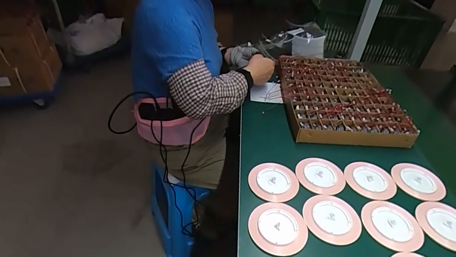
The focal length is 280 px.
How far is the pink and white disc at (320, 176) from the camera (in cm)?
58.7
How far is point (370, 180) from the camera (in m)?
0.579
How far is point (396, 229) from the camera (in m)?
0.500
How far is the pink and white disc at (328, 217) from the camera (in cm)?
50.4
